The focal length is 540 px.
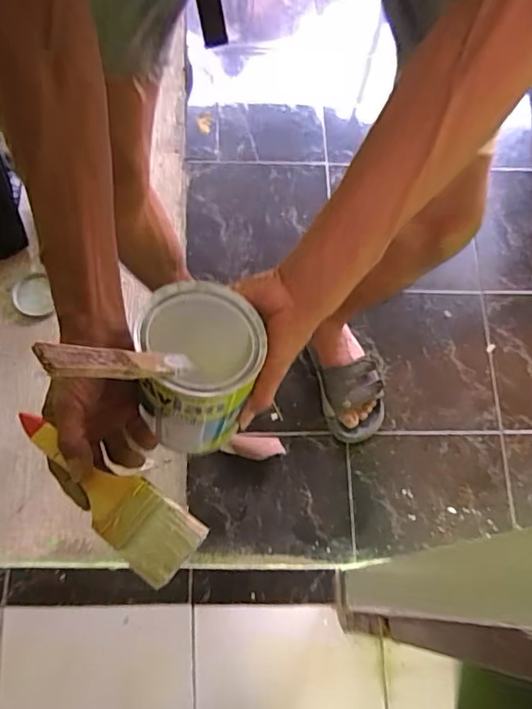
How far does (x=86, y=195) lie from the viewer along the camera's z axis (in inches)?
16.84

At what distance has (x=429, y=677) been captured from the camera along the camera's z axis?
767 mm

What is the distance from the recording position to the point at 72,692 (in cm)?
74.0

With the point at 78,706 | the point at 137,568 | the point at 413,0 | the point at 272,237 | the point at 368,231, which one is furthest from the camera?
the point at 272,237

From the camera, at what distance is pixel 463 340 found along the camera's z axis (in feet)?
3.614

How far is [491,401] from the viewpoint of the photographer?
1045mm

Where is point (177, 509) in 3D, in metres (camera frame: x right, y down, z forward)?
(-0.069, 0.123, 0.399)

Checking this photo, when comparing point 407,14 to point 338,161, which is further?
point 338,161

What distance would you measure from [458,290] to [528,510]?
0.464 meters

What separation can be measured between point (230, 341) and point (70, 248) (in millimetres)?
144

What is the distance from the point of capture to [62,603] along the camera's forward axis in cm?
80.5

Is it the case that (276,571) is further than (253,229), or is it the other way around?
(253,229)

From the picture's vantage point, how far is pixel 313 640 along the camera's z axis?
0.805m

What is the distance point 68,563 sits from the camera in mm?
844

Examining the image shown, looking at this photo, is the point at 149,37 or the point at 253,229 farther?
the point at 253,229

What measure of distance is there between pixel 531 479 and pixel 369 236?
29.70 inches

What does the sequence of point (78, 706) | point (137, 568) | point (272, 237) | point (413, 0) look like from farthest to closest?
1. point (272, 237)
2. point (78, 706)
3. point (413, 0)
4. point (137, 568)

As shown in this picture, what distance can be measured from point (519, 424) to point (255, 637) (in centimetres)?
63.6

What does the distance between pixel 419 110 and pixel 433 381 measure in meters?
0.729

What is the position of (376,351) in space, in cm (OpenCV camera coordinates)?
(21.5, 0.8, 106.9)

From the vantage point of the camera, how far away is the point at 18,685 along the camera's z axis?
740 millimetres

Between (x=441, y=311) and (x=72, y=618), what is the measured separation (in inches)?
35.28

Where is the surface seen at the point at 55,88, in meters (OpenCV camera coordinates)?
(-0.140, -0.168, 0.405)
